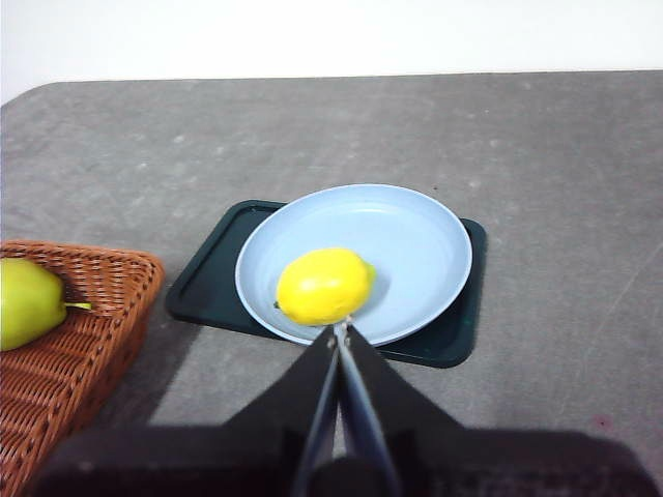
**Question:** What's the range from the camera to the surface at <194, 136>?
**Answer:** 66.4cm

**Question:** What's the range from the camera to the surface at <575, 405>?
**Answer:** 30.5cm

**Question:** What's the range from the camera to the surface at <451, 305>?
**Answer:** 37.0cm

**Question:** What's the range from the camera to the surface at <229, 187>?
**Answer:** 55.4cm

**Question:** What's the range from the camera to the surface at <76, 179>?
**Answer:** 61.6cm

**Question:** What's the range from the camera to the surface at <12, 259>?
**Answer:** 38.1cm

